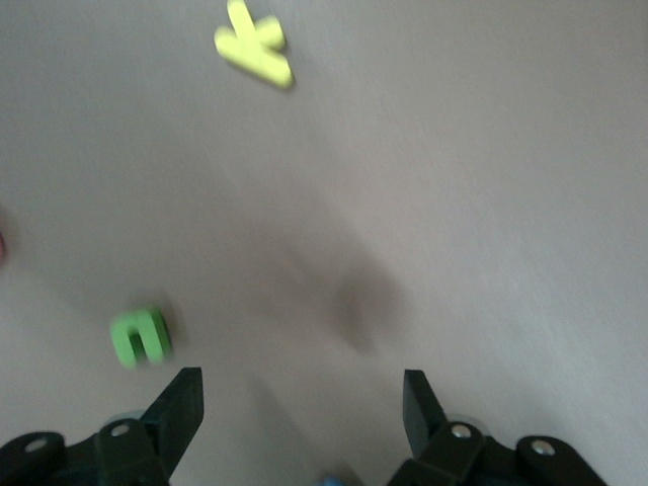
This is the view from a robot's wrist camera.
the spot at (x=508, y=373) observed depth: 18.4 cm
depth reading for the spot at (x=394, y=393): 18.9 cm
Distance (the spot at (x=613, y=164), the spot at (x=508, y=373)): 10.3 cm
distance from the spot at (x=394, y=393) to the spot at (x=590, y=424): 9.4 cm
range to the spot at (x=116, y=107): 17.5 cm
the spot at (x=310, y=422) distance from lens: 19.4 cm
Euclidean distance the spot at (x=116, y=107) to the spot at (x=58, y=236): 6.8 cm
the spot at (x=58, y=236) observed depth: 18.7 cm
